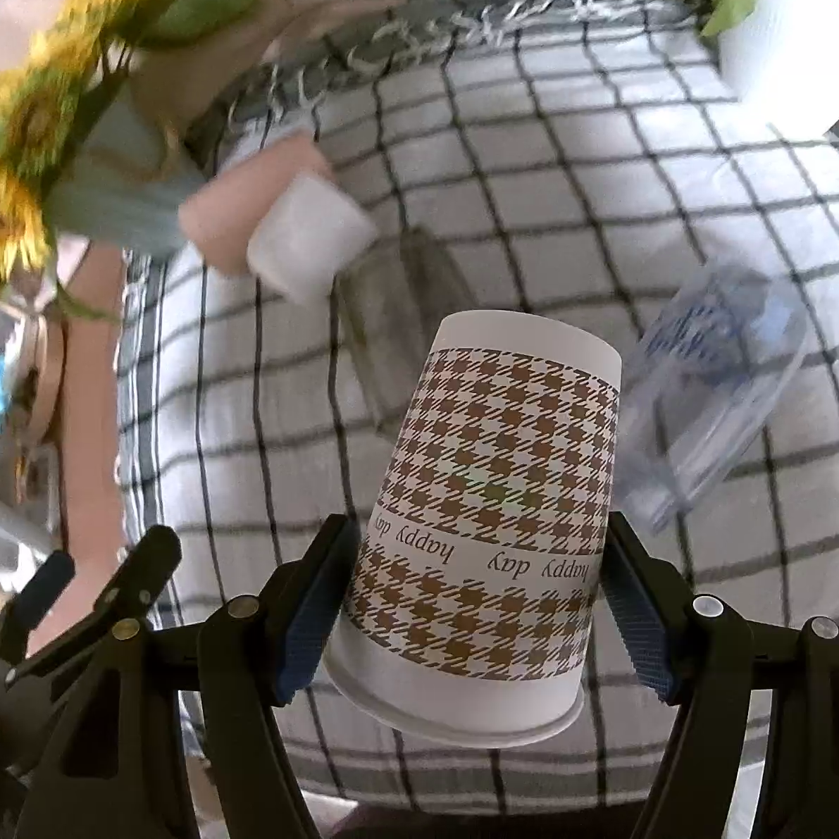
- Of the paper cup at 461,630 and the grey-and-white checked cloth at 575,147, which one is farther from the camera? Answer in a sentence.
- From the camera's viewpoint, the farther of the grey-and-white checked cloth at 575,147 and the paper cup at 461,630 is the grey-and-white checked cloth.
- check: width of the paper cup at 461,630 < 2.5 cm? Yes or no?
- No
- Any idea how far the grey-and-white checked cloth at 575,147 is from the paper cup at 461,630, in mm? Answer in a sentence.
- The grey-and-white checked cloth at 575,147 and the paper cup at 461,630 are 290 mm apart.
